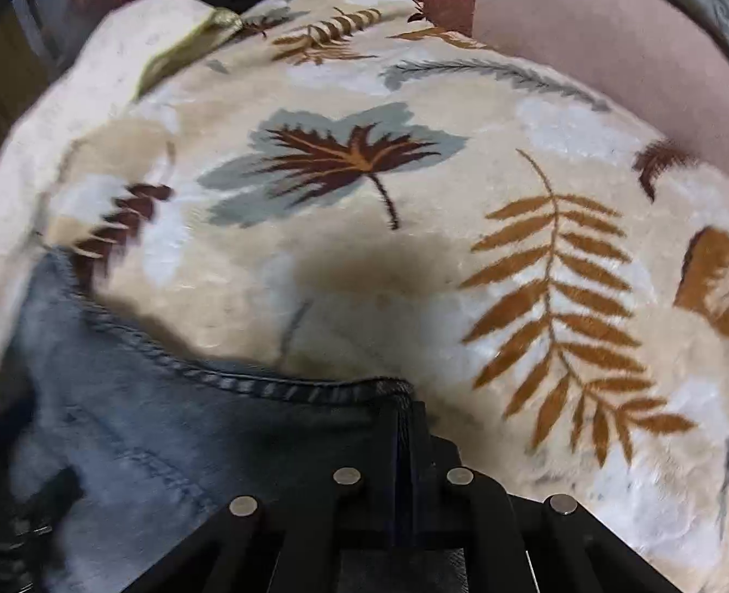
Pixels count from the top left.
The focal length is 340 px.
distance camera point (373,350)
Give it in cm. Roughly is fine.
About 14 centimeters.
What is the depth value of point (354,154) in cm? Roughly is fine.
About 19 centimeters.
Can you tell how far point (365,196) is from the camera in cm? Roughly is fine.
About 18 centimeters.
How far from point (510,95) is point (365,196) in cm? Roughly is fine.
About 17 centimeters.
